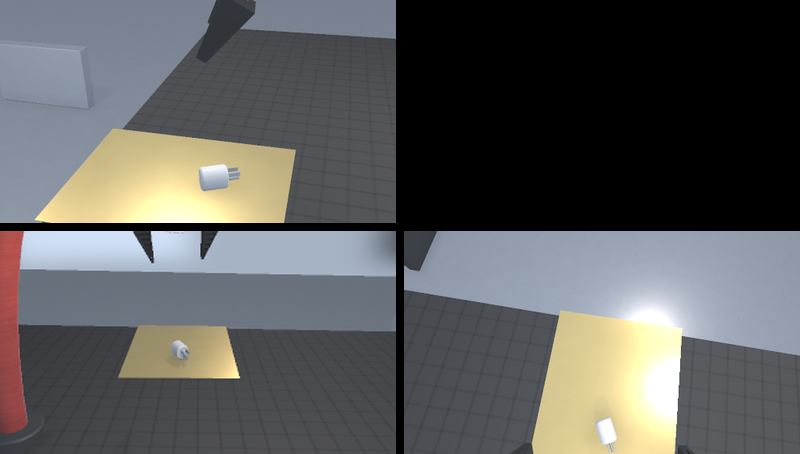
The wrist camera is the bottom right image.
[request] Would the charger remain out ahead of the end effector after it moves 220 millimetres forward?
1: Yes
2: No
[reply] 2: No
